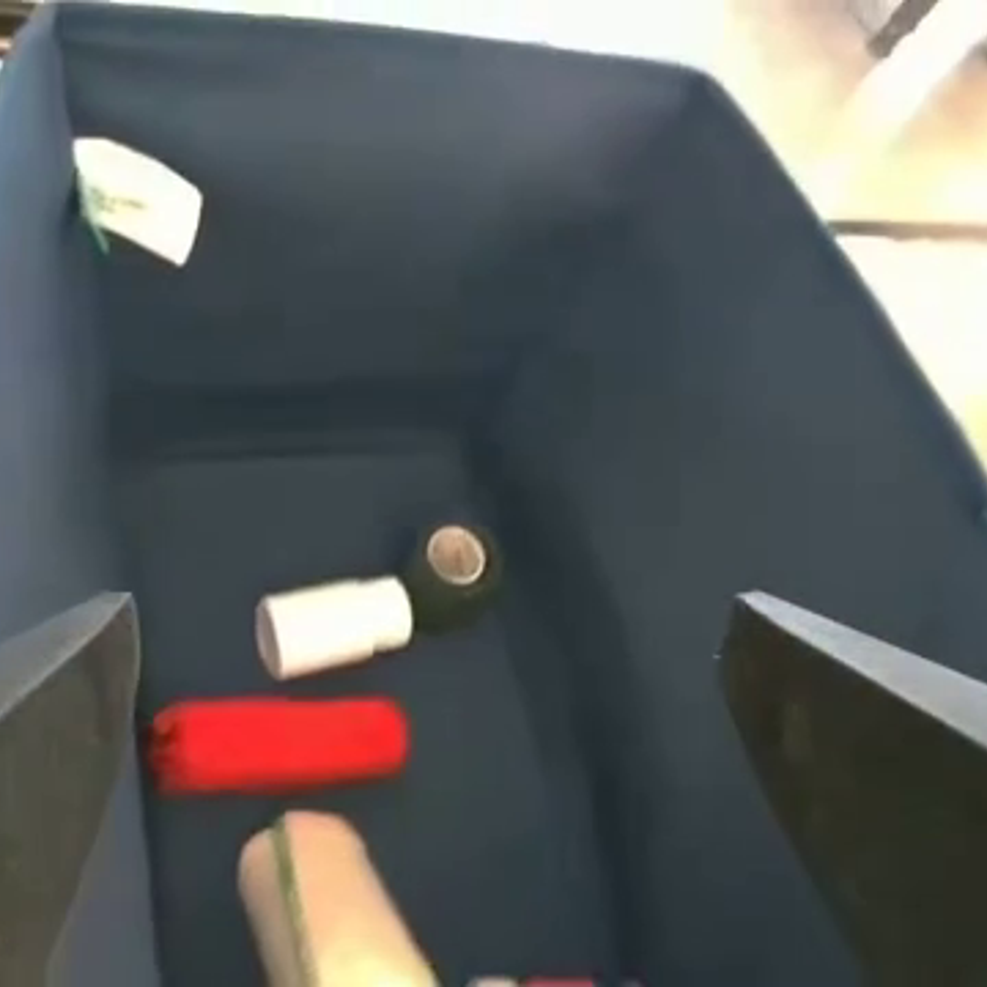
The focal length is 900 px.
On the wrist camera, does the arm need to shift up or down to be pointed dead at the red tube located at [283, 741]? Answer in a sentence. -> Pointing the TCP at the red tube located at [283, 741] means moving it in the image down.
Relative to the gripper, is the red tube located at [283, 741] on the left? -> Yes
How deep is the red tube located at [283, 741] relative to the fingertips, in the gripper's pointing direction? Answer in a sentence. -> The approach depth from the fingertips to the red tube located at [283, 741] is about 0.249 m.
